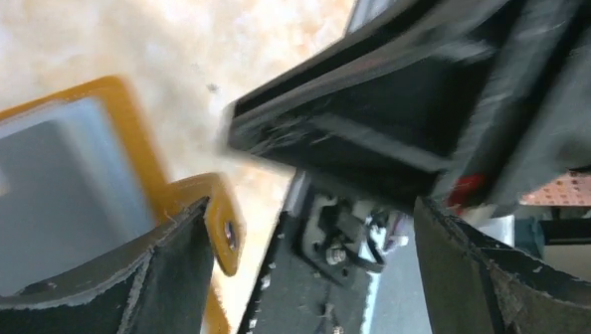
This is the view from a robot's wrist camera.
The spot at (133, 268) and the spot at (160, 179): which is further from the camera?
spot at (160, 179)
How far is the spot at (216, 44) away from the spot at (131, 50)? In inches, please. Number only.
2.4
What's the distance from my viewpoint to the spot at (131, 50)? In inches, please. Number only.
8.4
